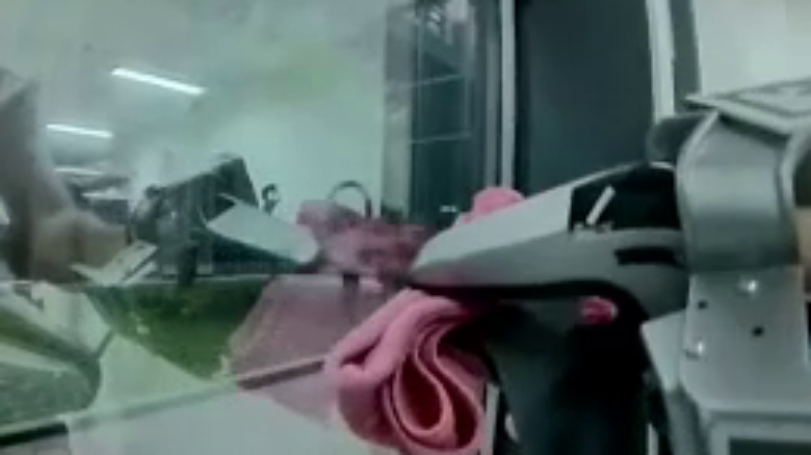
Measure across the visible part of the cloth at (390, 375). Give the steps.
Real size ~ 6.1 cm
Edges: (325, 375), (485, 375)
Size in pixels = 485 - 325 = 160 px
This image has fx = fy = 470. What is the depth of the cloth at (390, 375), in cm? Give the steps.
Distance from the camera = focal length * real size / size in pixels = 470 * 6.1 / 160 = 17.9 cm
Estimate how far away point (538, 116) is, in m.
0.292
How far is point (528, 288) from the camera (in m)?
0.156
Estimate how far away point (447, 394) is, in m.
0.168
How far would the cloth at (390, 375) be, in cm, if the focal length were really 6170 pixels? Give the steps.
Distance from the camera = focal length * real size / size in pixels = 6170 * 6.1 / 160 = 235.2 cm
